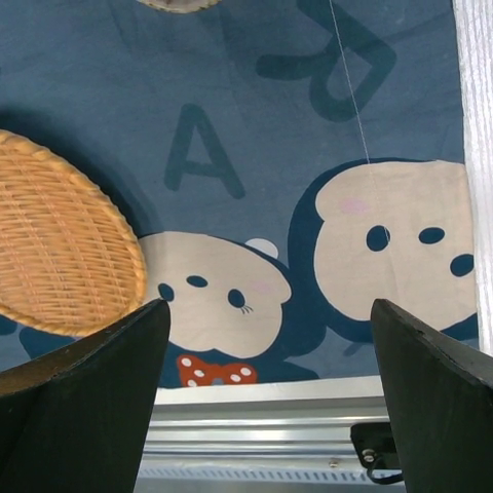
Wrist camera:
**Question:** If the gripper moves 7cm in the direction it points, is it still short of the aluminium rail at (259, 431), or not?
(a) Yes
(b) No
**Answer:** b

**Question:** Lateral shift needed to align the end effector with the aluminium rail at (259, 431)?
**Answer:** Left: 1.7cm

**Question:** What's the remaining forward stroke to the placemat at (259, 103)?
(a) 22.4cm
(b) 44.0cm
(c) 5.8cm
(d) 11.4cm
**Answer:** d

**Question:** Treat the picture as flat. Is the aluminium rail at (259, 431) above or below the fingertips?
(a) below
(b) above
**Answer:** a

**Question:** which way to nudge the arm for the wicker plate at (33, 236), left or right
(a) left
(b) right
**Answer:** a

